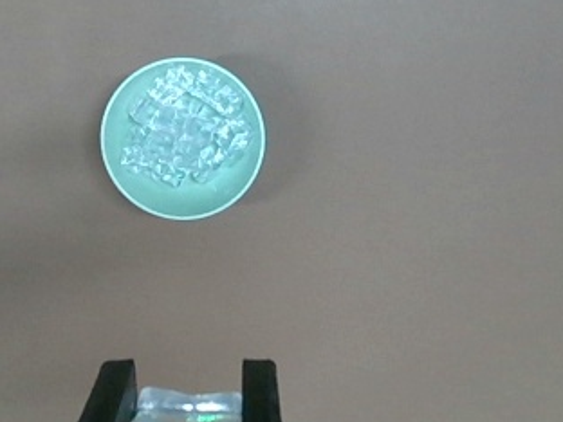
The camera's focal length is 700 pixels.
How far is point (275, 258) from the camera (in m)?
0.64
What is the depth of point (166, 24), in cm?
60.4
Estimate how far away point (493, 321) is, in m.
0.65
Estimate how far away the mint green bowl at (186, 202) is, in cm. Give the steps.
Actual size ≈ 13.4 cm
Opposite edges: (101, 138), (264, 138)
Size in pixels = 264 − 101 = 163 px
Depth = focal length × actual size / size in pixels = 700 × 13.4 / 163 = 57.5 cm
